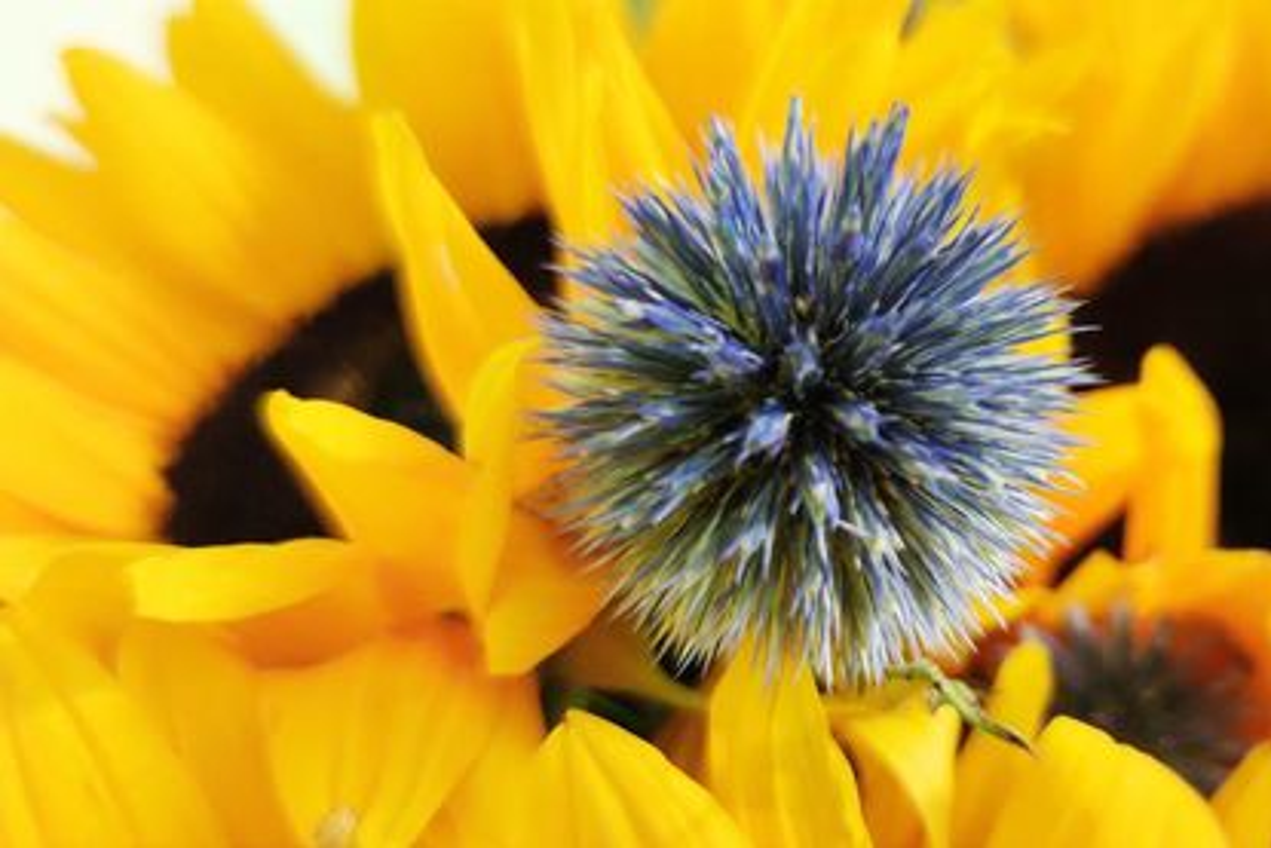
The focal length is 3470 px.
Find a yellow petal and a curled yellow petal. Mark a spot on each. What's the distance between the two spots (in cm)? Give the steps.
Yellow petal: at (509, 537), depth ≈ 29.0 cm
Curled yellow petal: at (445, 270), depth ≈ 28.7 cm
Gap across the image ≈ 2.3 cm
Depth gap = 29.0 - 28.7 = 0.3 cm
Straight-line distance = √(gap across the image² + depth gap²) = √(2.3² + 0.3²) = 2.3 cm
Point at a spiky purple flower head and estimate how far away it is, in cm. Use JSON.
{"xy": [810, 405], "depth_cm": 26.7}
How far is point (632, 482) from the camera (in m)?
0.271
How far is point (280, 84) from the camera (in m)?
0.313
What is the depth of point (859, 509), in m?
0.269
